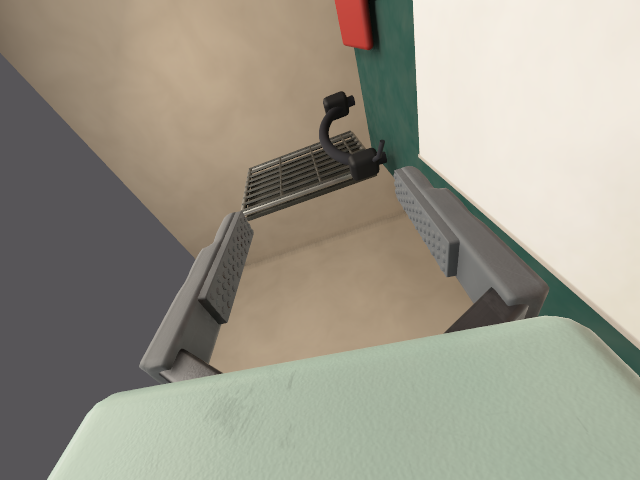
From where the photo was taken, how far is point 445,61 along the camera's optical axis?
26.7 centimetres

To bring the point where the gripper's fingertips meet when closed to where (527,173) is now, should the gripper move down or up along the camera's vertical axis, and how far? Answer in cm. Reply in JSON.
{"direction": "up", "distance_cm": 3.6}

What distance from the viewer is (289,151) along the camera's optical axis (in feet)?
7.254

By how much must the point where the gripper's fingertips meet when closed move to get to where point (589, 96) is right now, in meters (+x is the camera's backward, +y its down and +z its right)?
(-0.013, -0.065, 0.159)

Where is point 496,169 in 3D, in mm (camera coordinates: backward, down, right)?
(-244, -69, 173)

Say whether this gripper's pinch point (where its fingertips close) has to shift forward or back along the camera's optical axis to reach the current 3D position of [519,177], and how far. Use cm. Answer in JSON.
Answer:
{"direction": "forward", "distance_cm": 8.6}

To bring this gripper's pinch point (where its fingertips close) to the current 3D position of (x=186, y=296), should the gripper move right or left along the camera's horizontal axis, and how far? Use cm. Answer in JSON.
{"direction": "left", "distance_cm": 4.6}

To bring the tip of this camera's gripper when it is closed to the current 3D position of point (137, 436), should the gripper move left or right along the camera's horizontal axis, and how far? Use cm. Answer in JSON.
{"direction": "left", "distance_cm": 2.8}

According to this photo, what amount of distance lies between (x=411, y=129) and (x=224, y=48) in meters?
1.851

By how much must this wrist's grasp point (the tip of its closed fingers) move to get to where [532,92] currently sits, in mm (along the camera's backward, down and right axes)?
(-47, -87, 155)

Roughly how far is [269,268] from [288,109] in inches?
64.83

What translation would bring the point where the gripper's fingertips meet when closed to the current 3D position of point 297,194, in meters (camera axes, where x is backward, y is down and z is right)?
(-0.741, -0.140, -0.078)

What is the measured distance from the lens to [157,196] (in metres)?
2.305

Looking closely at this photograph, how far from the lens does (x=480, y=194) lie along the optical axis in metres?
0.284

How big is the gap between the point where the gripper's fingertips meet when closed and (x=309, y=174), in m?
0.834

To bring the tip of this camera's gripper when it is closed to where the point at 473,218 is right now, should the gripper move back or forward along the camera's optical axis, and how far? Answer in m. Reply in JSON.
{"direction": "back", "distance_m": 0.053}

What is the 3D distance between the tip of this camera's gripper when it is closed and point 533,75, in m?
0.184

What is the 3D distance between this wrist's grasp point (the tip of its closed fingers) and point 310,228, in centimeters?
266.1

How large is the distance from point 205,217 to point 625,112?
2727 millimetres

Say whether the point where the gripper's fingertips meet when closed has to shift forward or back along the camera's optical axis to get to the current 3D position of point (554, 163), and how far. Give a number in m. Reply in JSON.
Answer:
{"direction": "forward", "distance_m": 0.049}
